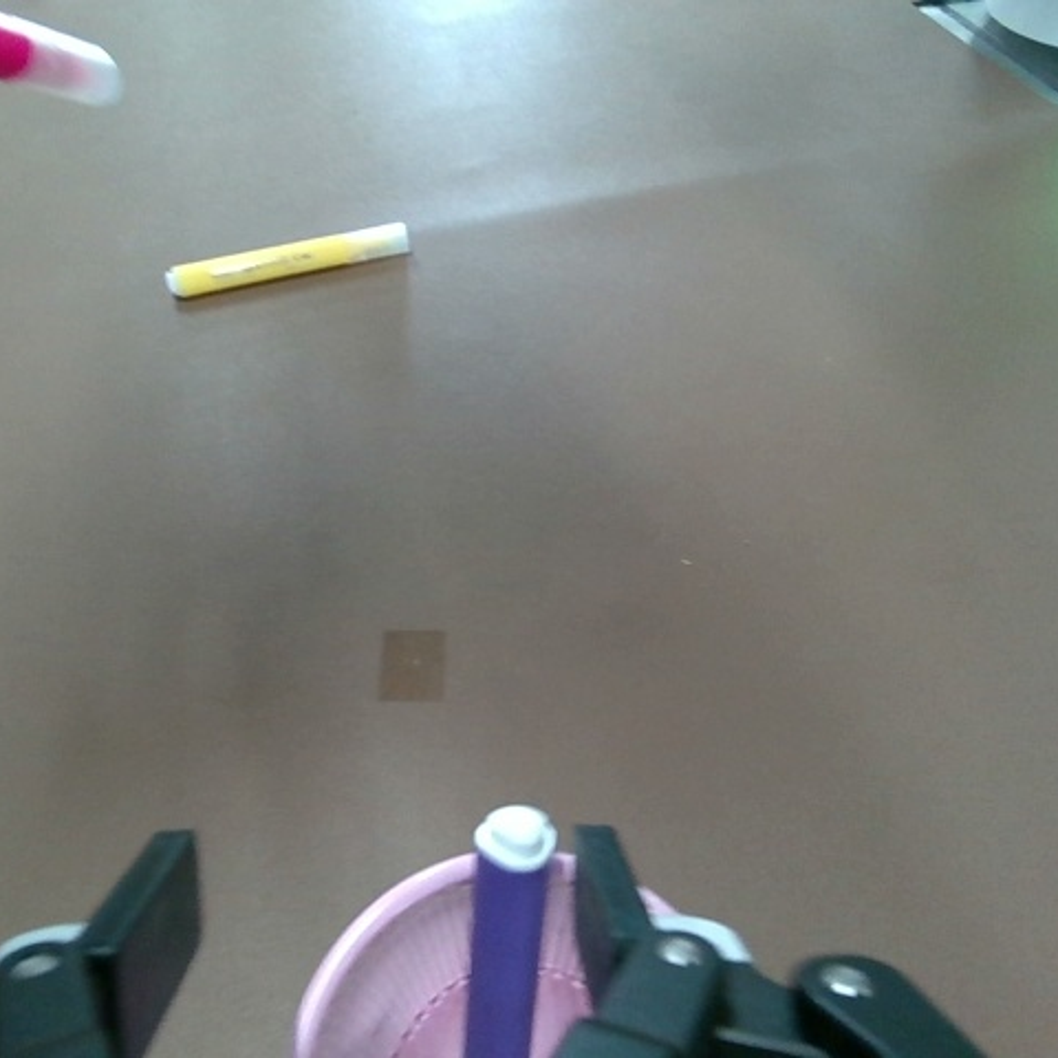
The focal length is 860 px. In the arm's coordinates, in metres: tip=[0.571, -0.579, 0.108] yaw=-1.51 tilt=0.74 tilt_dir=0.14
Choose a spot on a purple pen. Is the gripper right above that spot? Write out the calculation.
Purple pen: at (508, 951)
Going straight down, the gripper lands at: (401, 892)
Offset right in the image: about 0.022 m
Offset up in the image: about -0.014 m
Image right, in the arm's axes = (cos(yaw), sin(yaw)) = (cos(-1.51), sin(-1.51)) = (0.061, -0.998)
Image up, in the arm's axes = (-sin(yaw), cos(yaw)) = (0.998, 0.061)
Move = offset right * image right + offset up * image up = 0.022 * (0.061, -0.998) + (-0.014) * (0.998, 0.061) = (-0.013, -0.023) m
Target = tip + move = (0.571, -0.579) + (-0.013, -0.023) = (0.558, -0.602) m
Length of the move = sqrt((-0.013)^2 + (-0.023)^2) = 0.026 m
Lined up (within 0.02 m)? 0.026 >= 0.02, so no
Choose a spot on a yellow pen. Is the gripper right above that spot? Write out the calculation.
Yellow pen: at (287, 261)
Going straight down, the gripper lands at: (401, 892)
Offset right in the image: about -0.077 m
Offset up in the image: about 0.357 m
Image right, in the arm's axes = (cos(yaw), sin(yaw)) = (cos(-1.51), sin(-1.51)) = (0.061, -0.998)
Image up, in the arm's axes = (-sin(yaw), cos(yaw)) = (0.998, 0.061)
Move = offset right * image right + offset up * image up = -0.077 * (0.061, -0.998) + 0.357 * (0.998, 0.061) = (0.352, 0.099) m
Target = tip + move = (0.571, -0.579) + (0.352, 0.099) = (0.923, -0.480) m
Length of the move = sqrt(0.352^2 + 0.099^2) = 0.366 m
Lined up (within 0.02 m)? 0.366 >= 0.02, so no
